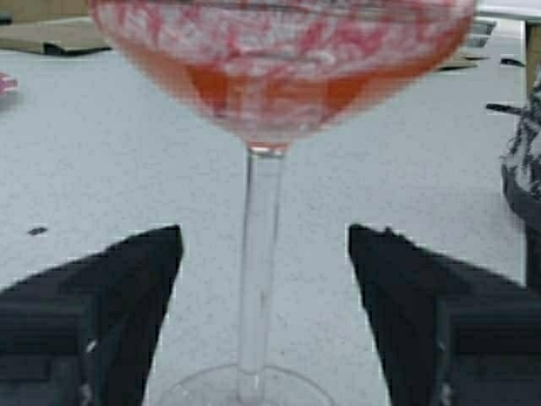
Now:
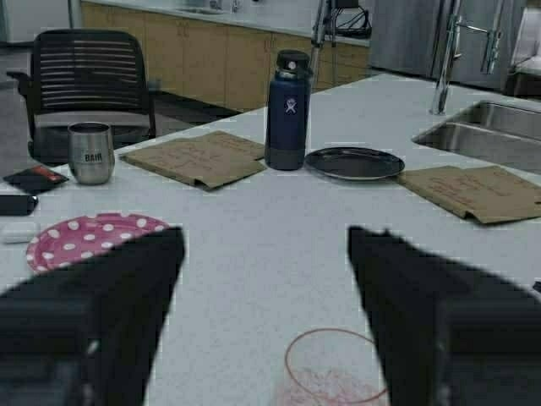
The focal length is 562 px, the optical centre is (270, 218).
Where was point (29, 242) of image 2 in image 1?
out of view
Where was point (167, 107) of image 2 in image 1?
hidden
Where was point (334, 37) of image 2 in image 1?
out of view
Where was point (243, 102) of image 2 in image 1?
hidden
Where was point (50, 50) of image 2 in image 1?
out of view
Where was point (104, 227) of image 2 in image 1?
out of view
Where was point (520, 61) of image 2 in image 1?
out of view
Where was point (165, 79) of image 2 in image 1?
hidden
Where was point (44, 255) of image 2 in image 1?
out of view
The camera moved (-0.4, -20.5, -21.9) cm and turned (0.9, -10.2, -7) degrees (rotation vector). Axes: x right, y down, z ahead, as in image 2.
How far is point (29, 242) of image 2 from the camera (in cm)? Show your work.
In image 1: out of view, so can't triangulate
Depth by eye ≈ 83.6 cm
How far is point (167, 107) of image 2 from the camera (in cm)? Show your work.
In image 1: hidden, so can't triangulate
Depth by eye ≈ 438.0 cm
